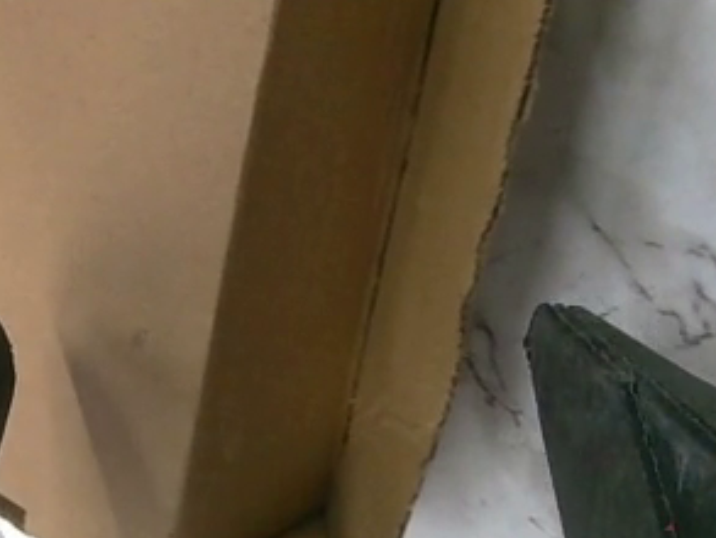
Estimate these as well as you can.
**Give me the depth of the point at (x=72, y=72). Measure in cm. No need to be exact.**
The depth is 15 centimetres.

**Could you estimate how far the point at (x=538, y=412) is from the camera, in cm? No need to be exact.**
The depth is 16 centimetres.

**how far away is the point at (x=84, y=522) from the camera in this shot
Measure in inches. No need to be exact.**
I'd estimate 6 inches.

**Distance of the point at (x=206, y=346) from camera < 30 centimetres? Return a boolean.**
true

